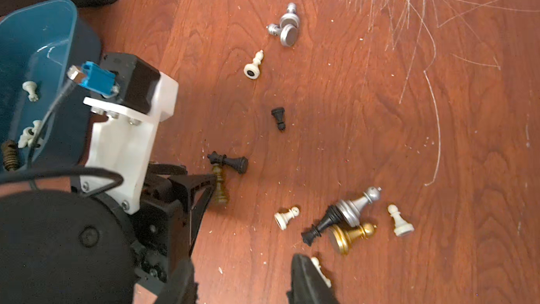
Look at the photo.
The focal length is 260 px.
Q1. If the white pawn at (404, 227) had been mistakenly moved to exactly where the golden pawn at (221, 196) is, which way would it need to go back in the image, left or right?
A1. right

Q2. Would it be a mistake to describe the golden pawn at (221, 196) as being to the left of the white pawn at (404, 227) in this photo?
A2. no

